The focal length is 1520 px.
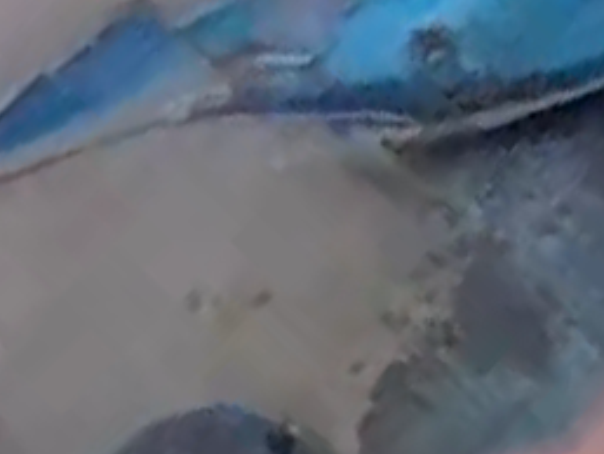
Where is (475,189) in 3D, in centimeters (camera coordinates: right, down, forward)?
(8.6, -1.9, 75.2)

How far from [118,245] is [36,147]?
0.208 ft

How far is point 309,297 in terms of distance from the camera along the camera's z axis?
0.734 m

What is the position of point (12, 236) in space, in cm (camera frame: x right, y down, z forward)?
(-13.4, 0.5, 74.1)

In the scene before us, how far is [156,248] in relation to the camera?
0.743 metres

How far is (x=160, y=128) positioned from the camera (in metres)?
0.772

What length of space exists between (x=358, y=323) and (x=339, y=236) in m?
0.047

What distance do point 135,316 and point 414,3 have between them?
0.212 metres

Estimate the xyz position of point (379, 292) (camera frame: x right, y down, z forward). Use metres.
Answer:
(0.037, 0.032, 0.735)

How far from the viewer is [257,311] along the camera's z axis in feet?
2.393

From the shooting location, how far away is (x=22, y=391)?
2.299ft

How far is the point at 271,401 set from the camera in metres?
0.706

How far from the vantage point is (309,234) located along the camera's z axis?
750mm

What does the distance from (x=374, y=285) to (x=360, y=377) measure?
48 millimetres

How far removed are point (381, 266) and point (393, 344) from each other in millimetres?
41

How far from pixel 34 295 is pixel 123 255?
1.77 inches

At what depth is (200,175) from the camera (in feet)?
2.498

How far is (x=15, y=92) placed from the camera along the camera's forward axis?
770 mm
